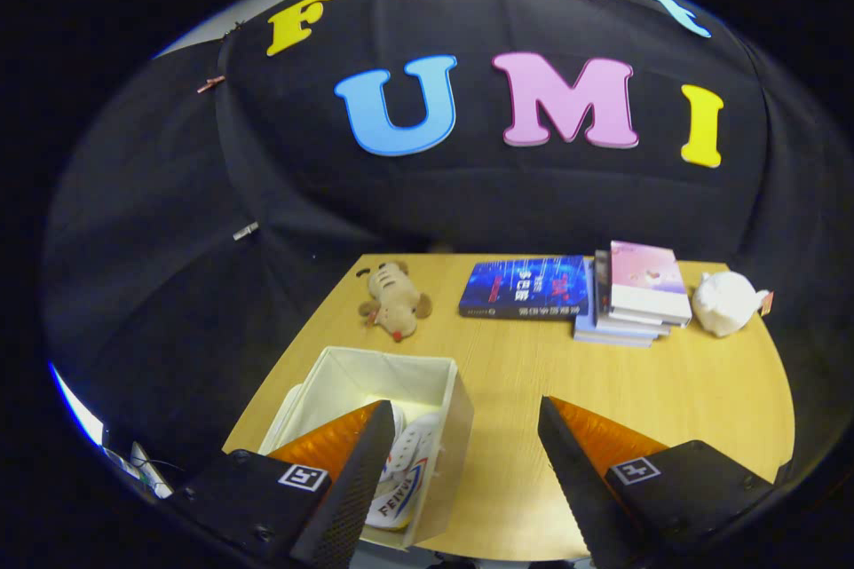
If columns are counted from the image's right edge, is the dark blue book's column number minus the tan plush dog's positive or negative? negative
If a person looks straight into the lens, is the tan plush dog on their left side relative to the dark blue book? no
